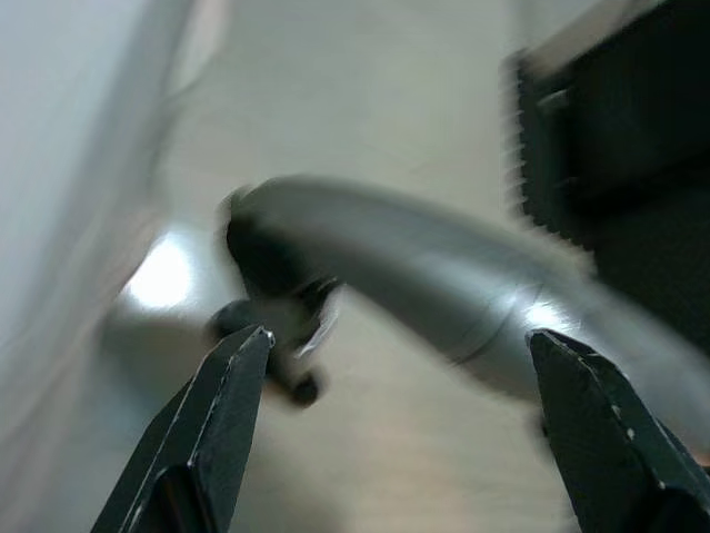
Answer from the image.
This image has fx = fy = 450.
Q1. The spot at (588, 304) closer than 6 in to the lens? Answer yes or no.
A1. No

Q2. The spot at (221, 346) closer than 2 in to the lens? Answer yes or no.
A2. No

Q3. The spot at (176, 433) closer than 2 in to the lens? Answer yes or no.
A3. No

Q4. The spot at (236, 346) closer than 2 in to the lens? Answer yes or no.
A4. No

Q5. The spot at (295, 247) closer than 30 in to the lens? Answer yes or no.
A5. Yes

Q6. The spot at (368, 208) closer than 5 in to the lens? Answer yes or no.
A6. No

